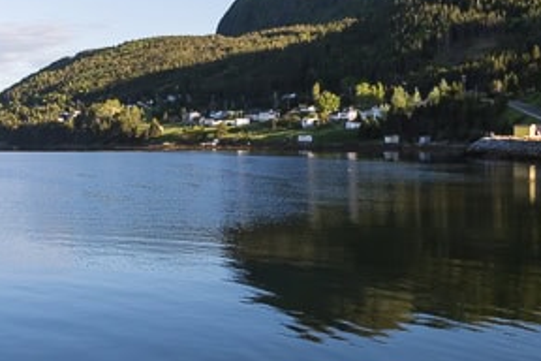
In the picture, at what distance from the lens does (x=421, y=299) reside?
24.6 meters

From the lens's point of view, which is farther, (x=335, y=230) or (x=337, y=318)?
(x=335, y=230)

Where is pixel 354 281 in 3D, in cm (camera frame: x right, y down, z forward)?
(324, 387, 2804)

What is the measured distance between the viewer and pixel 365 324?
21.6m

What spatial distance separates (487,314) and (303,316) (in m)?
5.67

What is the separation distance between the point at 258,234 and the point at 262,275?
1206 cm

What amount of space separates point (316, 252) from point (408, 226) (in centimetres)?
1099

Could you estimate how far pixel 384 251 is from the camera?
115ft

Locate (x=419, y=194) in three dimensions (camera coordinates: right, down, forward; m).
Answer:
(13.27, 1.31, 64.40)

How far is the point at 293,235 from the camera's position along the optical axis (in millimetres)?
40547

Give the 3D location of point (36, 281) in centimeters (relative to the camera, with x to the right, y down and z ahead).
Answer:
(-894, 393, 2951)

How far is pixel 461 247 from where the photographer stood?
35724mm

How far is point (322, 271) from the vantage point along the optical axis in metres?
30.0

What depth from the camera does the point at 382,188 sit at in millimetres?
71036

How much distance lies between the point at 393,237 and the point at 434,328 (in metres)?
18.7

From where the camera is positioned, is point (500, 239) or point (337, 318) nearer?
point (337, 318)

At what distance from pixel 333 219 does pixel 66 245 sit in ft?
56.9

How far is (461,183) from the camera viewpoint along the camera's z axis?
76.0 metres

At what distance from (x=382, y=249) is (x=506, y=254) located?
234 inches

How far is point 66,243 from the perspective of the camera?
38.9m
